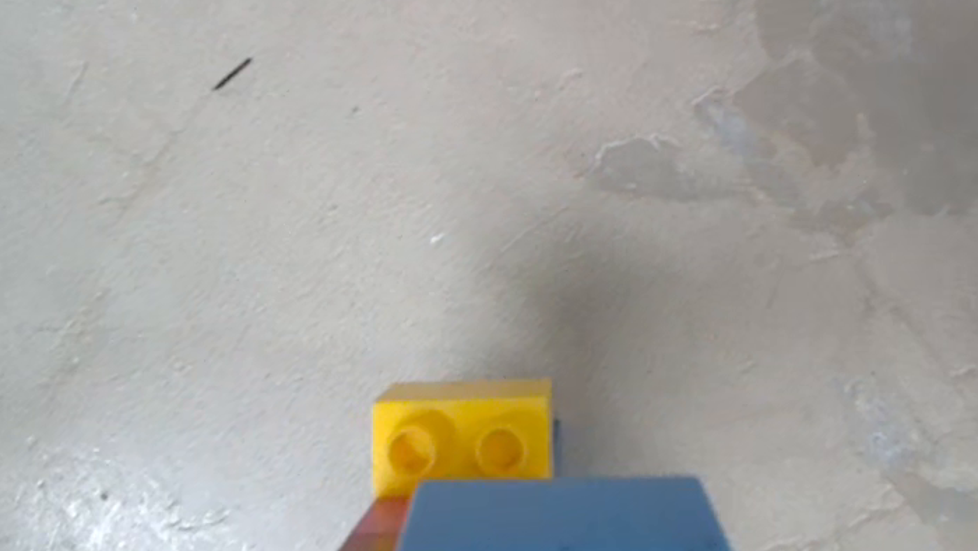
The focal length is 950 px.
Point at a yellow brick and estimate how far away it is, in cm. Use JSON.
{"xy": [468, 428], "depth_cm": 16.8}
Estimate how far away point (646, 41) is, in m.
0.23
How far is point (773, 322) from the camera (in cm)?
22.9
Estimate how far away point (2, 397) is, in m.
0.23
